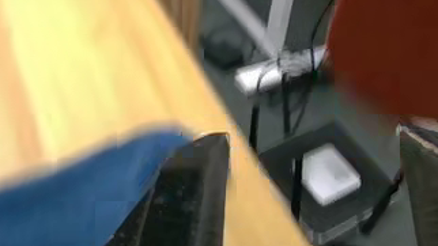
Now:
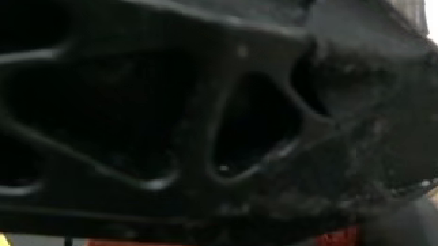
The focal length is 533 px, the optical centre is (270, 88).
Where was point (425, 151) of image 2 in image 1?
on the gripper
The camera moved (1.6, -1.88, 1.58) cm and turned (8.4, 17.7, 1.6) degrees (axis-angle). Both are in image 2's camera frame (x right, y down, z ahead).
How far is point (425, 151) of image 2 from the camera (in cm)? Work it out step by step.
Same point in image 1: it moves with the camera, so can't triangulate
Depth by eye: about 6.2 cm
